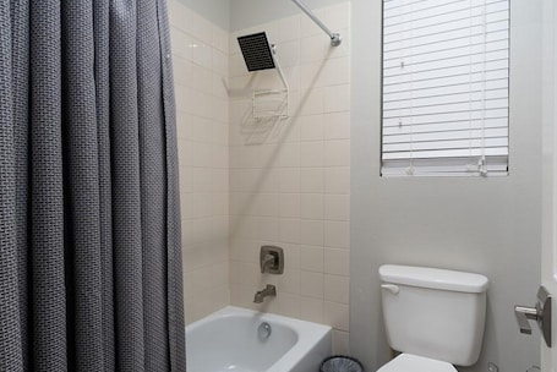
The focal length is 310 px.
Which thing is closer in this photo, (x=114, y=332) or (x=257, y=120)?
(x=114, y=332)

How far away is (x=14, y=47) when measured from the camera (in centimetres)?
54

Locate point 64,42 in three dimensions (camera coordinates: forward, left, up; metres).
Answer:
(0.61, 0.38, 0.26)

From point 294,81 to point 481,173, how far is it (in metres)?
1.09

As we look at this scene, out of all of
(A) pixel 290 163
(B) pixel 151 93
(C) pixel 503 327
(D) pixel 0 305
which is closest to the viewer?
(D) pixel 0 305

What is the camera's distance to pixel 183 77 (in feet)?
5.67

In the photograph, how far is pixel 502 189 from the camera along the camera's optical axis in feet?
4.08

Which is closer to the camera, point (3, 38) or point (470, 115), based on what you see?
point (3, 38)

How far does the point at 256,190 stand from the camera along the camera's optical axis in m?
1.91

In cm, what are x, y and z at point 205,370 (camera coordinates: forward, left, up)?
(173, 39, -101)

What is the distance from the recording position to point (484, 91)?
130 cm

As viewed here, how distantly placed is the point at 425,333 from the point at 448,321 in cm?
11

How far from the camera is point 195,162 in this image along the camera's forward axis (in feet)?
5.93

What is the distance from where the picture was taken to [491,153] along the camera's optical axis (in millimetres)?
1277

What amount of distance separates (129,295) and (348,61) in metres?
1.46

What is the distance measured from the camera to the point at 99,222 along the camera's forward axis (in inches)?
24.4

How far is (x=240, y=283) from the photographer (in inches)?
77.9

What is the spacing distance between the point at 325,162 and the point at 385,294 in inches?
29.1

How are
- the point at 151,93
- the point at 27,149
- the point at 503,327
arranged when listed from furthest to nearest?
the point at 503,327 → the point at 151,93 → the point at 27,149

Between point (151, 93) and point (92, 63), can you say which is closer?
point (92, 63)

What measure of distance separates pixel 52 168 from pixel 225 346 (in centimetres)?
161

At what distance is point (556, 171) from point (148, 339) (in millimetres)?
904

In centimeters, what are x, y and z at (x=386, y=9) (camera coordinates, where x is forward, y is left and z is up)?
(154, -56, 90)
